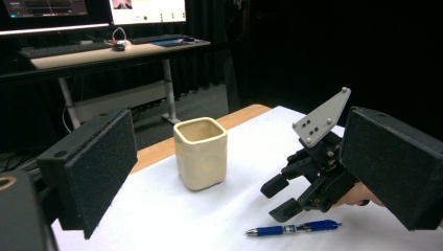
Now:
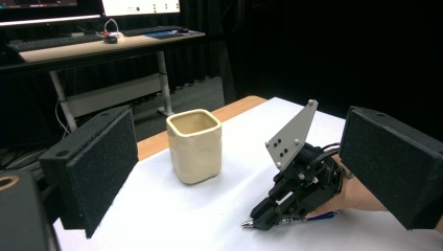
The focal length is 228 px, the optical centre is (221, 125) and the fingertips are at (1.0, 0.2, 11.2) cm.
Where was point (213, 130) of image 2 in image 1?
[219, 138]
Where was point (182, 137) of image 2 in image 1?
[188, 144]
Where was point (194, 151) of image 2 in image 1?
[200, 158]
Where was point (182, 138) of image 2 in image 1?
[188, 145]
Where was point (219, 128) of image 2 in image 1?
[225, 136]
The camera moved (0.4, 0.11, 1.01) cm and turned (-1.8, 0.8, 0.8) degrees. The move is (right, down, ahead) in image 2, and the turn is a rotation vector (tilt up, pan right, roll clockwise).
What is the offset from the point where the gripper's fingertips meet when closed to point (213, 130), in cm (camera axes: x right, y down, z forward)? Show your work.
In image 1: (219, 138)
Lens distortion: small
Without the rotation = (219, 138) rotated by (1.8, -0.8, -0.8) degrees = (216, 131)
Shift in x = 216 - 213 = 3 px, too small to triangulate
Depth ~ 36.8 cm
Right of the camera = (x - centre x) * depth / focal length = (213 - 221) * 36.8 / 228 = -1.3 cm
Down from the camera = (y - centre y) * depth / focal length = (130 - 125) * 36.8 / 228 = 0.8 cm
From the fingertips = (right, down, depth) - fingertips = (-1.3, 0.8, 36.8) - (1.0, 0.2, 11.2) = (-2.3, 0.6, 25.6) cm
Between the fingers? no
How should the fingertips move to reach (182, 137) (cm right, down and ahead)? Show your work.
In image 1: (188, 144)
Lens distortion: small
Without the rotation = (188, 144) rotated by (1.8, -0.8, -0.8) degrees = (185, 137)
Shift in x = 185 - 182 = 3 px, too small to triangulate
Depth ~ 35.3 cm
Right of the camera = (x - centre x) * depth / focal length = (182 - 221) * 35.3 / 228 = -6.0 cm
Down from the camera = (y - centre y) * depth / focal length = (137 - 125) * 35.3 / 228 = 1.9 cm
From the fingertips = (right, down, depth) - fingertips = (-6.0, 1.9, 35.3) - (1.0, 0.2, 11.2) = (-7.0, 1.7, 24.1) cm
Between the fingers? no
